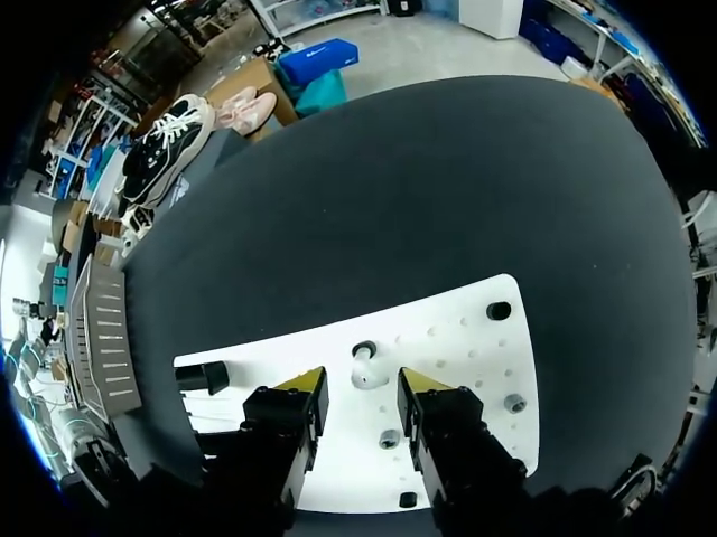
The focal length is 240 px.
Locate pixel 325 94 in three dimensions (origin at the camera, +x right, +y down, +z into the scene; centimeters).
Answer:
(-15.7, -77.4, 74.6)

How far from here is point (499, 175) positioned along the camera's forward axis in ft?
0.458

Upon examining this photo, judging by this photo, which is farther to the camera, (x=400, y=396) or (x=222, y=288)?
(x=222, y=288)

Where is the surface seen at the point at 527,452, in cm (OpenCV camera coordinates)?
(11.5, 12.1, 10.2)

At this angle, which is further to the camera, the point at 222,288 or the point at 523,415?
the point at 222,288

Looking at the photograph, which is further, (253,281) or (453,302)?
(253,281)

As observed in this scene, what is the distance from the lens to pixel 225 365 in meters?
0.156

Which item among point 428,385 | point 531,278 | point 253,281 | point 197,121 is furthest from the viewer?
point 197,121

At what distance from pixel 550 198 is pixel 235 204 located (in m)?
0.263

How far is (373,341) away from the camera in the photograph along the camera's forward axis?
0.445 ft

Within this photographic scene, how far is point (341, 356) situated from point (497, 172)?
16.8 cm

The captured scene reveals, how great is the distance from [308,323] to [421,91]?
0.739 ft

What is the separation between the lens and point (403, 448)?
0.122 meters

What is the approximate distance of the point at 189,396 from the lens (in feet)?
0.533

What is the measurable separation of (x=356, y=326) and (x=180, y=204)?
25.4 cm

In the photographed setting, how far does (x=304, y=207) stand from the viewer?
0.167 meters

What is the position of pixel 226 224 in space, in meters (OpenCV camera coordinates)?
(-0.123, -0.051, 0.183)

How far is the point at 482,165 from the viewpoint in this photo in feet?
0.469

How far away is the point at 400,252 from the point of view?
0.483 feet

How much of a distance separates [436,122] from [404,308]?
0.151 metres

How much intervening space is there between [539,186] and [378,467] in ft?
0.766

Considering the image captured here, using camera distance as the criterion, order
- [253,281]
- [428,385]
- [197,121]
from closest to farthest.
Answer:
1. [428,385]
2. [253,281]
3. [197,121]

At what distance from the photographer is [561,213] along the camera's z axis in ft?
0.412
